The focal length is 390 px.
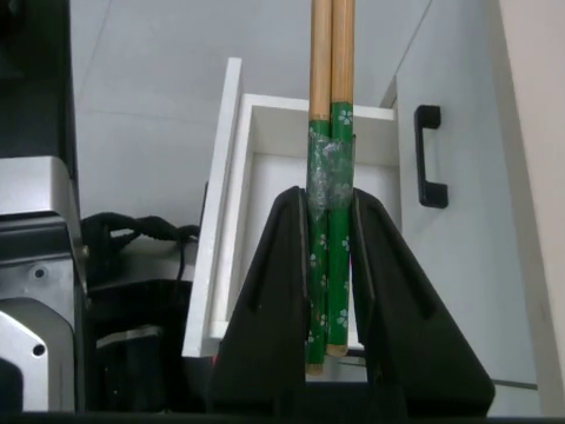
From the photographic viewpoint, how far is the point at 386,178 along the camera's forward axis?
64.9 centimetres

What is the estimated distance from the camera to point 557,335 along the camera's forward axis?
168 millimetres

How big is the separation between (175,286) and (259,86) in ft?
2.156

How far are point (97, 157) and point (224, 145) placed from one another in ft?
2.444

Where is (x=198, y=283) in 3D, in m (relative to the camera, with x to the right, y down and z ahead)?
(-0.089, 0.076, 0.413)

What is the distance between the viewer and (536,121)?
0.672 ft

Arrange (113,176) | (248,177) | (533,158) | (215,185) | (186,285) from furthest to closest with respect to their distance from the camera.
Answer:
1. (113,176)
2. (186,285)
3. (248,177)
4. (215,185)
5. (533,158)

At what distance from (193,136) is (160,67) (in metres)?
0.261

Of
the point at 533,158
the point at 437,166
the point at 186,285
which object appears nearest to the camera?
the point at 533,158

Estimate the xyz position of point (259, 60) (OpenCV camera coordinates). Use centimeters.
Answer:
(-6.8, -45.6, 115.0)

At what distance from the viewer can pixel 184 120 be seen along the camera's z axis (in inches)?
43.07

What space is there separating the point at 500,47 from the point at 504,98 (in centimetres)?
3.6

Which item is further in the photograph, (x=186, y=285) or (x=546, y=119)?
(x=186, y=285)

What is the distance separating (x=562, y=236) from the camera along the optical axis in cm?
18.4

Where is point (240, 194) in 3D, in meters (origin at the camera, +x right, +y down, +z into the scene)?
(-0.053, -0.022, 0.489)

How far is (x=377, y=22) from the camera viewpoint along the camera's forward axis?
630 mm

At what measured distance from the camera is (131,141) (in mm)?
1079

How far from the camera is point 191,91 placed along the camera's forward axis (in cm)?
112.5

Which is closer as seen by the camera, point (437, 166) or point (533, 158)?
point (533, 158)

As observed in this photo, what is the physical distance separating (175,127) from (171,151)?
0.074 metres

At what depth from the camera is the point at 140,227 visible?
0.725 metres

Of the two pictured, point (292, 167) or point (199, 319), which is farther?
point (292, 167)

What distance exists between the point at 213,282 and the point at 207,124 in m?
0.740
